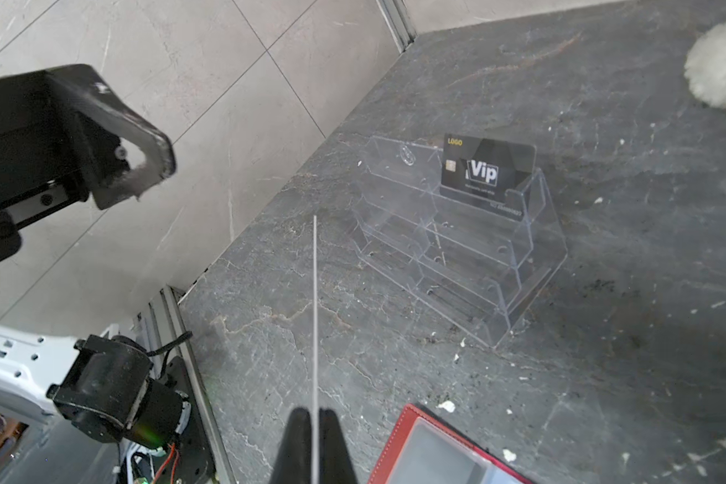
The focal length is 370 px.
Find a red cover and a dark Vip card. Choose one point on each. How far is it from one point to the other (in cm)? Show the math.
Red cover: pixel (411, 412), depth ~ 30.4 cm
Dark Vip card: pixel (486, 166), depth ~ 30.5 cm
Gap across the image ~ 19.9 cm
Depth gap = 30.5 - 30.4 = 0.1 cm
Distance = sqrt(gap across the image**2 + depth gap**2) = sqrt(19.9**2 + 0.1**2) = 19.9 cm
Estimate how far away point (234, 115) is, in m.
0.72
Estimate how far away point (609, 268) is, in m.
0.29
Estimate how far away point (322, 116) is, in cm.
81.3
